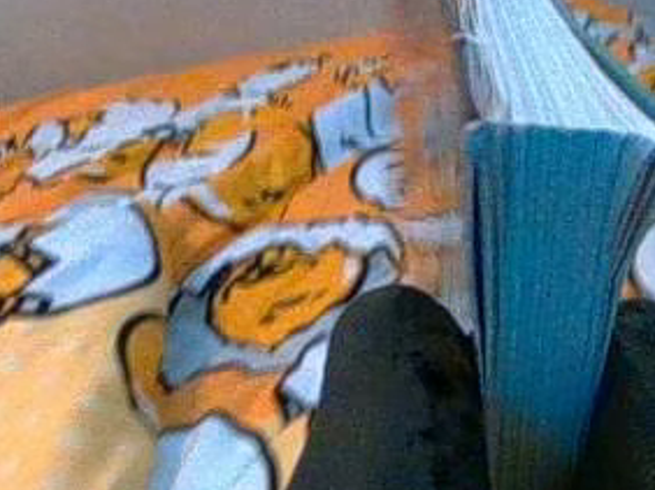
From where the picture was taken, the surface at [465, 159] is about 0.07 metres away.
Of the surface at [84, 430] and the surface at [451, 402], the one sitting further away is the surface at [84, 430].
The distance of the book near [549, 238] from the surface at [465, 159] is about 0.01 metres.
